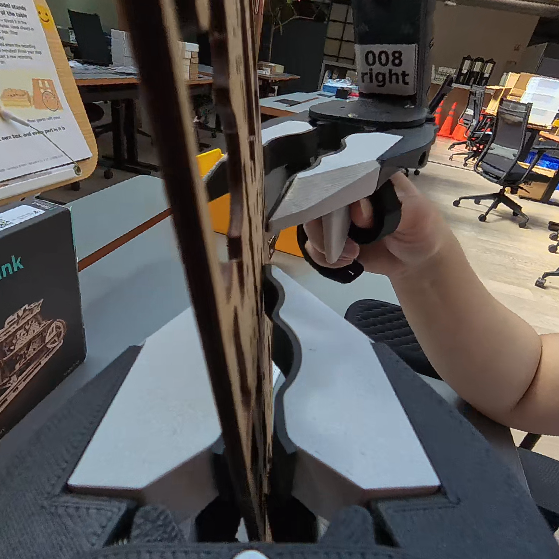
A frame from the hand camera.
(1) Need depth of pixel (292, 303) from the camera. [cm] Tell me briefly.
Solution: Somewhere near 11.2 centimetres.
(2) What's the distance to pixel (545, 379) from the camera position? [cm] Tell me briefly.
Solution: Its depth is about 36.1 centimetres.
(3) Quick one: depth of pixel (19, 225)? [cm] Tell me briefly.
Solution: Approximately 27.3 centimetres.
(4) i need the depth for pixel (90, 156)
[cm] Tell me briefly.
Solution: Depth: 52.4 centimetres.
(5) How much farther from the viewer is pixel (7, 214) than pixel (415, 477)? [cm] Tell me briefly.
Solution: Roughly 22.0 centimetres farther from the camera.
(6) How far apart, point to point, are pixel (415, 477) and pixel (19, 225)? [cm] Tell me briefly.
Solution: That's roughly 30.6 centimetres.
